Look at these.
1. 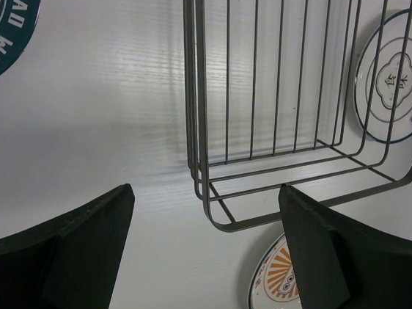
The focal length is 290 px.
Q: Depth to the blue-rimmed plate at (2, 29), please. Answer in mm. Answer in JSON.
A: {"answer_mm": 213}
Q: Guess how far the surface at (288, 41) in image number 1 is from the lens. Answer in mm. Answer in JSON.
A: {"answer_mm": 310}
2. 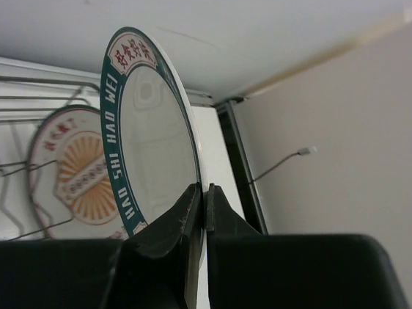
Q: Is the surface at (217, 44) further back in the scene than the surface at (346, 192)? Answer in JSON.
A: {"answer": false}
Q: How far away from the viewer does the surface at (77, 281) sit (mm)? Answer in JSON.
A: {"answer_mm": 31}
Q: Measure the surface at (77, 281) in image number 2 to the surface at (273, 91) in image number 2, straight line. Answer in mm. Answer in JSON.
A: {"answer_mm": 990}
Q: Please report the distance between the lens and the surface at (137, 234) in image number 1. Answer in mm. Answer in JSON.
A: {"answer_mm": 312}
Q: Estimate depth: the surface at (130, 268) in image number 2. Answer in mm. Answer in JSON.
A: {"answer_mm": 42}
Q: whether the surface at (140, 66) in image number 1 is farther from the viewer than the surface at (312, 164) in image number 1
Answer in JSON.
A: {"answer": false}
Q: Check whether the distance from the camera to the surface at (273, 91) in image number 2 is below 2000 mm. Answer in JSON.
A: {"answer": true}
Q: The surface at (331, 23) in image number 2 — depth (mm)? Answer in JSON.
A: {"answer_mm": 685}
